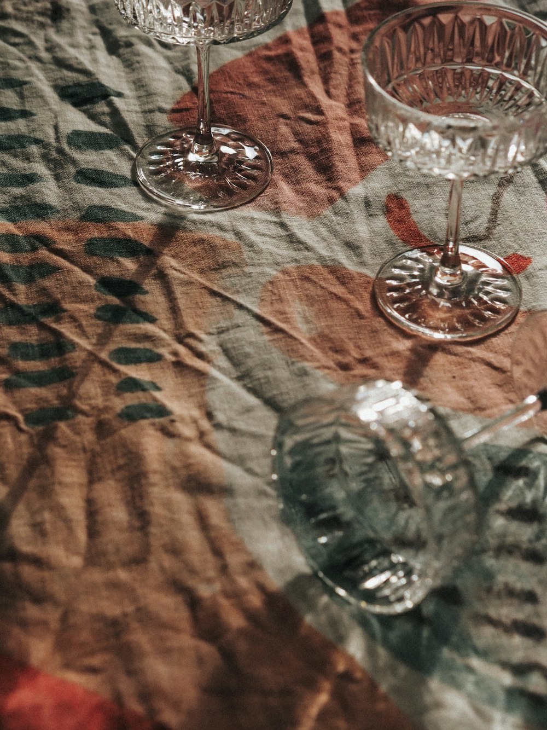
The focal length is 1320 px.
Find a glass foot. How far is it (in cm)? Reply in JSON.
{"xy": [460, 301], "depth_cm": 61.6}
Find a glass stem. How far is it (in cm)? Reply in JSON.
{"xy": [204, 111], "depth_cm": 68.1}
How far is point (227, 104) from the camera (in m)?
0.724
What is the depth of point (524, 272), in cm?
62.6
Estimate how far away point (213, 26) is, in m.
0.632
